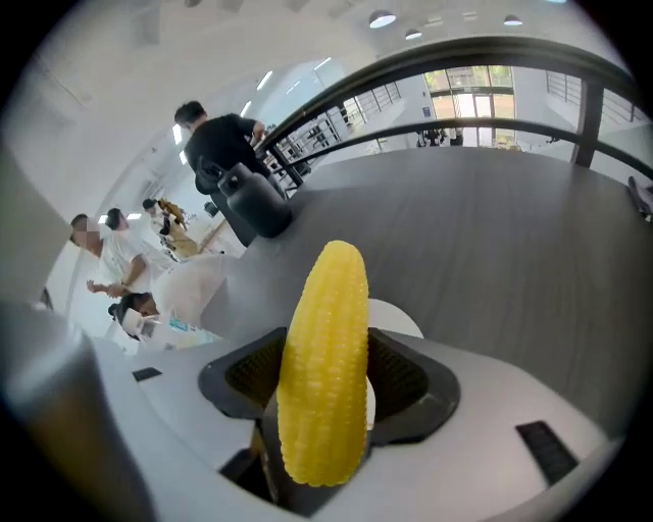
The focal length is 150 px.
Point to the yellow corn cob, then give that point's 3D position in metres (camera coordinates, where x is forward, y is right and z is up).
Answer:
[324,366], at (0.081, -0.001, -0.065)

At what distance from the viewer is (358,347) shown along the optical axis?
0.302 ft

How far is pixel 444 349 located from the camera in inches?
2.44

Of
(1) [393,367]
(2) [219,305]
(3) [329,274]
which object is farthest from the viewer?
(2) [219,305]

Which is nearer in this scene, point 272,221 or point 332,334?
point 332,334

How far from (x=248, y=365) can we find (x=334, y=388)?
0.05 meters

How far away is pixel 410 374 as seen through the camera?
6.1cm

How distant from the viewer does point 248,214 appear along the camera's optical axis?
401 mm

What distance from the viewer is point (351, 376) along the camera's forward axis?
0.266 feet

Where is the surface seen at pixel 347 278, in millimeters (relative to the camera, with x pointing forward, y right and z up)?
(108, 14, -15)

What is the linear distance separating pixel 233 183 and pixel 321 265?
15.74 inches

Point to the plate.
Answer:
(393, 319)

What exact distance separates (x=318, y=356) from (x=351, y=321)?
3.0 cm

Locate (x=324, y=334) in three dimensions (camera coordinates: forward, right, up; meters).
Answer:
(0.091, -0.001, -0.049)

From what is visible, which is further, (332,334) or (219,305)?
(219,305)

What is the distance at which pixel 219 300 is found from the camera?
0.43 metres

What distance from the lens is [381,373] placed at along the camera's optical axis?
8.4cm

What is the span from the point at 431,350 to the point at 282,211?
45.6 cm

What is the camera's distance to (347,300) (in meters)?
0.10
